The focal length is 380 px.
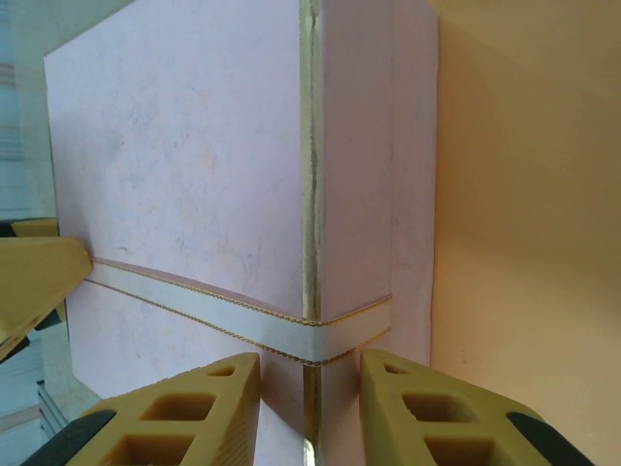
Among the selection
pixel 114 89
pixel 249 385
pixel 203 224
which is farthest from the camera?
pixel 114 89

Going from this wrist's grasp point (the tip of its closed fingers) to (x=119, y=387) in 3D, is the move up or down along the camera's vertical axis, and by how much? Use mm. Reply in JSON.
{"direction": "down", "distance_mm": 28}

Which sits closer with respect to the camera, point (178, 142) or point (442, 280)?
point (178, 142)

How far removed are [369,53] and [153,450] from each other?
0.09m

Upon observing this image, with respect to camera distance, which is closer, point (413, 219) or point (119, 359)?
point (413, 219)

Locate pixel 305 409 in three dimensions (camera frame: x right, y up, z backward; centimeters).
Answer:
(-0.1, -4.0, -8.6)

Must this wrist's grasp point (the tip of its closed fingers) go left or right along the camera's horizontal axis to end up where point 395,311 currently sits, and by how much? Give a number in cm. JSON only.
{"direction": "right", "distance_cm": 2.4}

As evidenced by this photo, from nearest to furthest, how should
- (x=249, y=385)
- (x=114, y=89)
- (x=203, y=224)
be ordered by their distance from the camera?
1. (x=249, y=385)
2. (x=203, y=224)
3. (x=114, y=89)

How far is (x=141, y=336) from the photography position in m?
0.13

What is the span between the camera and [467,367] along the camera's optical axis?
13.0cm

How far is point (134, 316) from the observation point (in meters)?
0.14

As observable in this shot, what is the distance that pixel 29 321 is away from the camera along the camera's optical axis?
0.451ft

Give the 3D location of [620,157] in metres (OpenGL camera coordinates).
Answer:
(0.080, 0.019, -0.097)

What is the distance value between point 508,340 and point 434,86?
8.4 centimetres

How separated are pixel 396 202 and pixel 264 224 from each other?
0.127 feet

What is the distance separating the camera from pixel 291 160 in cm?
8.2

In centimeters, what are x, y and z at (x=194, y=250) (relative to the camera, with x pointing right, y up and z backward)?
(-3.2, -0.6, -10.8)

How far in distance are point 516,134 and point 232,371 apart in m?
0.10

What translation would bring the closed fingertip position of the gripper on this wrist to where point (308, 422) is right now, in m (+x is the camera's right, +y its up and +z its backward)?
(-0.001, -0.010, 0.008)

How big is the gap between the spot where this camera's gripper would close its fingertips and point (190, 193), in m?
0.06

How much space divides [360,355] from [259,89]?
2.58 inches

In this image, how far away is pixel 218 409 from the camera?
2.57 inches

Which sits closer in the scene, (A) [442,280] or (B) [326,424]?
(B) [326,424]

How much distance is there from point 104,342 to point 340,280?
119mm

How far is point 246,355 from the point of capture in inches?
3.41

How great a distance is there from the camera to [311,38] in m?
0.07

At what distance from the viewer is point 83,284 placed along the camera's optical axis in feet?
0.54
